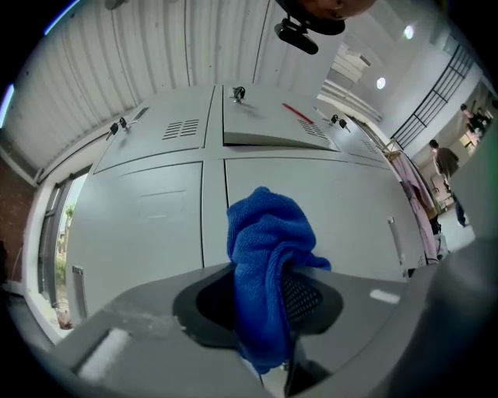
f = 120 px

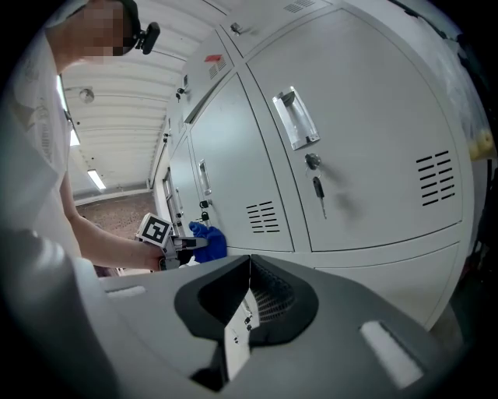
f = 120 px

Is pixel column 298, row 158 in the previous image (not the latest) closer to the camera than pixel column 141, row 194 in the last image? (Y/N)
Y
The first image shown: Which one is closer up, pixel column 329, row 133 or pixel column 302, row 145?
pixel column 302, row 145
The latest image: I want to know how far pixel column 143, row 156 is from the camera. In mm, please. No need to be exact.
2193 millimeters
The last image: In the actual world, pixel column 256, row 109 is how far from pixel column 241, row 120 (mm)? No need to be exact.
42 millimeters
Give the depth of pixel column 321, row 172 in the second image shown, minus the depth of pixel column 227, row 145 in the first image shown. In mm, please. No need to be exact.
-29 millimeters
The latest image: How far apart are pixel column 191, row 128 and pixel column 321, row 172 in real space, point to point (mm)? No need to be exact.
428 millimeters
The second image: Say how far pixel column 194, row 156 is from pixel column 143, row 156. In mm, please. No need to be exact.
3153 millimeters
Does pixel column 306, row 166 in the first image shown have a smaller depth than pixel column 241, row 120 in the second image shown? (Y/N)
Y
